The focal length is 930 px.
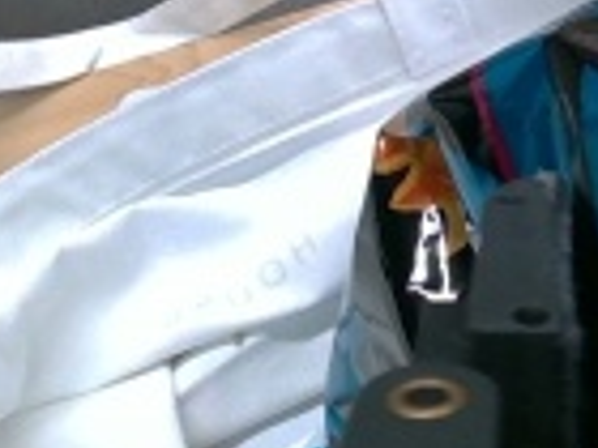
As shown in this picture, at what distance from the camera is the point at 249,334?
0.285 meters

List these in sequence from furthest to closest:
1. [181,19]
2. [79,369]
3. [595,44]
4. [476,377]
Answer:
[181,19]
[79,369]
[595,44]
[476,377]

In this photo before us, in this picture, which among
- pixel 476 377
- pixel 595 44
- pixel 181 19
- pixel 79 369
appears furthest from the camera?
pixel 181 19

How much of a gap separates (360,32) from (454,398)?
23.7 cm

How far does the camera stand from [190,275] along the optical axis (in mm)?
291

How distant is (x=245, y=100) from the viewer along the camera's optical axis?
0.298m

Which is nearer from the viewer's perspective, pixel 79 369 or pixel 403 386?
pixel 403 386

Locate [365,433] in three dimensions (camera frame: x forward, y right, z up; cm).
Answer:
(6.9, 0.5, -1.5)

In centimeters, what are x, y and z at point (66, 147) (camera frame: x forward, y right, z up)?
(28.5, -6.3, 2.2)

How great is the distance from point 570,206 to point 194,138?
20.8cm

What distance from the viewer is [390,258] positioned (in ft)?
0.506

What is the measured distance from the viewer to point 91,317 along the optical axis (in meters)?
0.282

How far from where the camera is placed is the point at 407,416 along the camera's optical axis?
7.0 centimetres

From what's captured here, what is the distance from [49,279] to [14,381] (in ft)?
0.094

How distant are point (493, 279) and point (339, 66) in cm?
22.2

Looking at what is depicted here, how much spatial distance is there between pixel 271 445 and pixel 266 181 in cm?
8.2

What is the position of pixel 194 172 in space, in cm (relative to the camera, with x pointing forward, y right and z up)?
(30.0, -3.0, 1.6)

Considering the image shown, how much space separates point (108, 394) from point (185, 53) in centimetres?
20.8

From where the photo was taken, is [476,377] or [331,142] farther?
[331,142]

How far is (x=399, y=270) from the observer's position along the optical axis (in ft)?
0.494

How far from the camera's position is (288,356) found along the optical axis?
0.934 ft

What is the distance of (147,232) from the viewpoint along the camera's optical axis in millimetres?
292

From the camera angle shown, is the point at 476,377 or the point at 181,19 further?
the point at 181,19
